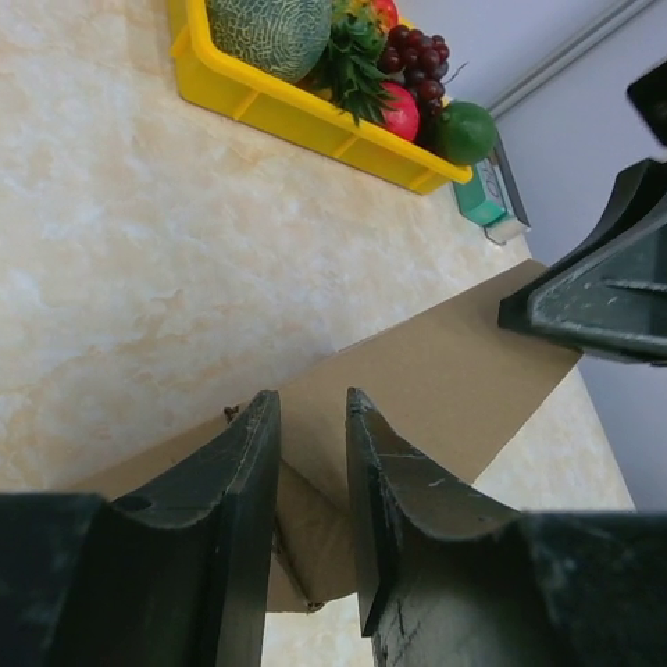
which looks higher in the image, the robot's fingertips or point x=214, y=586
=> the robot's fingertips
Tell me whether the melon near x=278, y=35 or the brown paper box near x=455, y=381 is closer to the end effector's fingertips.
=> the brown paper box
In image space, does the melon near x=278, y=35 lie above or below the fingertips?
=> above
